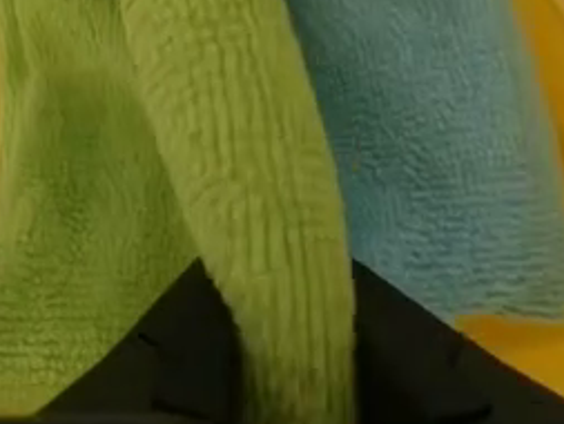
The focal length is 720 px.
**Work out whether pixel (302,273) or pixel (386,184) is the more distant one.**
Pixel (386,184)

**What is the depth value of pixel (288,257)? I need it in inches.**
3.2 inches

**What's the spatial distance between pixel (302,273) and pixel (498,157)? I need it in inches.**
2.4 inches

